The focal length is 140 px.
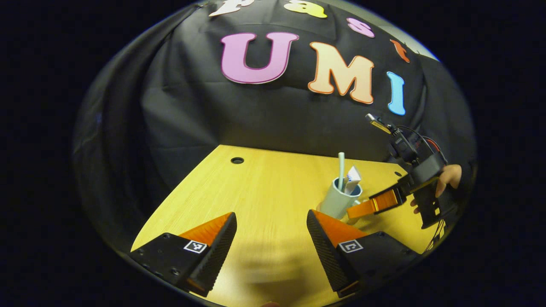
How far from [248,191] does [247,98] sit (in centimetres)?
39.8

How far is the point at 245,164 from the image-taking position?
0.502m

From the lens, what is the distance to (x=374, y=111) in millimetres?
498

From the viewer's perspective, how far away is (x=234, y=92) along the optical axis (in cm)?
47.9

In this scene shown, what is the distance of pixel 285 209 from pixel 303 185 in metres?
0.133

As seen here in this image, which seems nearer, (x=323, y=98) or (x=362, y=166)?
(x=323, y=98)

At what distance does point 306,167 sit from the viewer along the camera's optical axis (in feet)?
1.737

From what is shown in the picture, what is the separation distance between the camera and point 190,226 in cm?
21.6

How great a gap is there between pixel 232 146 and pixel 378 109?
2.486 feet

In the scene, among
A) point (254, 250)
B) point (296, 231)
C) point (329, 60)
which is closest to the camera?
point (254, 250)

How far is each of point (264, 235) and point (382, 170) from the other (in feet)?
2.305

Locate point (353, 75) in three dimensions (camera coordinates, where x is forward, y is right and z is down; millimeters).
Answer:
(421, 356, -406)

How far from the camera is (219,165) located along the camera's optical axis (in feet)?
1.537

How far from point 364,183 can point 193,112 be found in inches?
31.50

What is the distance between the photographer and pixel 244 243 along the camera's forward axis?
0.702 feet

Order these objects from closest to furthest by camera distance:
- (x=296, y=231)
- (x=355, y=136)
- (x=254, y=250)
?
(x=254, y=250), (x=296, y=231), (x=355, y=136)

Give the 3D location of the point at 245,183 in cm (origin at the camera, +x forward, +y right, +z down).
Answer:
(39.8, -8.5, 9.4)

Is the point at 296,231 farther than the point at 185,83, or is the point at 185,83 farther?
the point at 185,83

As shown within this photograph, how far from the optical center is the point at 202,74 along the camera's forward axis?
0.412 metres

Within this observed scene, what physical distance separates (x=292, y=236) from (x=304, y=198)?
0.144 meters

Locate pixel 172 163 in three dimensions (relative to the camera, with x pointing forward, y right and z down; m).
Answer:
(0.586, -0.542, 0.043)

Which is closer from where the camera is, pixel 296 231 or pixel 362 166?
pixel 296 231

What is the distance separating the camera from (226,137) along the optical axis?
0.598 m
